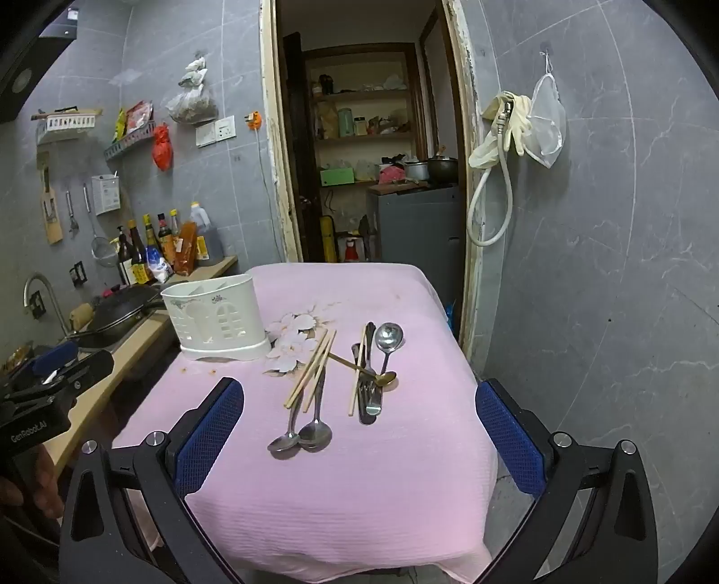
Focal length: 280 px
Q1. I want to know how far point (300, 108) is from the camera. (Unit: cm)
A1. 144.1 cm.

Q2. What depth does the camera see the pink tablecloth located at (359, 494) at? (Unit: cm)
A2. 21.8 cm.

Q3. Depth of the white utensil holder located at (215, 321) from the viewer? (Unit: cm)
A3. 40.1 cm.

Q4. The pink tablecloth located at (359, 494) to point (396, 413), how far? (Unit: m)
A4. 0.114 m.

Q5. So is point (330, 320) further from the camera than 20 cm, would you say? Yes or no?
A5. Yes.

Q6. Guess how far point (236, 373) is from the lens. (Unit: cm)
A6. 40.0 cm.

